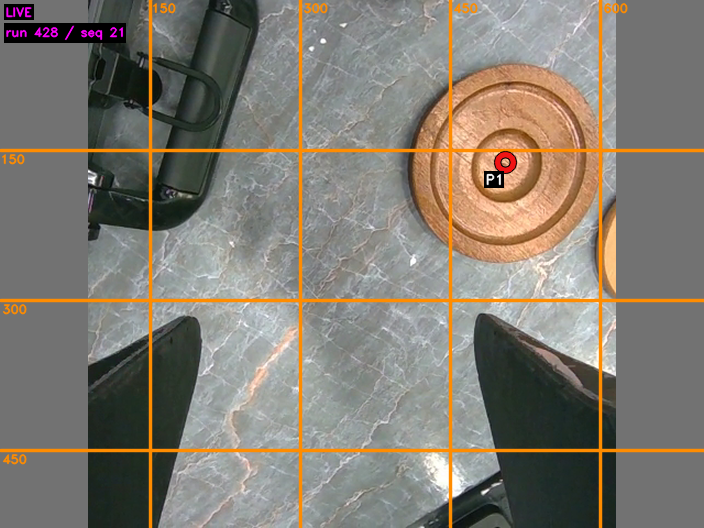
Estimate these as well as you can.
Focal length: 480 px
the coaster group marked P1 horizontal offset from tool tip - right 3.8 in
